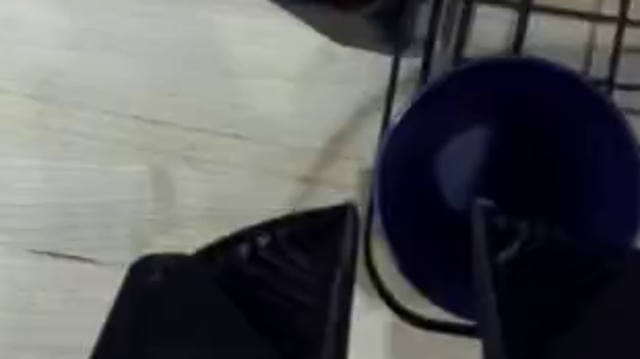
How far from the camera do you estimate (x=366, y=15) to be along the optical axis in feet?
0.686

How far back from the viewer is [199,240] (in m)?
0.348

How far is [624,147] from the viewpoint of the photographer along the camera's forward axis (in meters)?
0.204

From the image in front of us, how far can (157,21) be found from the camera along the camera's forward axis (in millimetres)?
350

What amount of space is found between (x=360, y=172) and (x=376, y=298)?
0.056 meters

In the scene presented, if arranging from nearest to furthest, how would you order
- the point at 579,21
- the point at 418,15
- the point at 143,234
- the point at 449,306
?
the point at 449,306
the point at 418,15
the point at 579,21
the point at 143,234

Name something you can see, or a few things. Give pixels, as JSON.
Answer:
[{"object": "dark purple cup", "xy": [515, 182]}]

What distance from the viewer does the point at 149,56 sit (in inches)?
13.79

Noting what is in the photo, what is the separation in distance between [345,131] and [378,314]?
8.3 cm

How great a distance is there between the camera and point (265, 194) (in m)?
0.343

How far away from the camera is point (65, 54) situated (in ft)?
1.167

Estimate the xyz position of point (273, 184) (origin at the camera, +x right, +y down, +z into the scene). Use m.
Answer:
(-0.020, 0.002, 0.343)

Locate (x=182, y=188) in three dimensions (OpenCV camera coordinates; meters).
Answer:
(-0.061, 0.004, 0.349)

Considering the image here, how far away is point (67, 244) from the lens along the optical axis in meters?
0.357

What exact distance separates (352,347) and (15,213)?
0.538 ft

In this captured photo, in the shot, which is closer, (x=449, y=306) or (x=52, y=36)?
(x=449, y=306)

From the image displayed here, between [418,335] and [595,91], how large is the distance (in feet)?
0.539
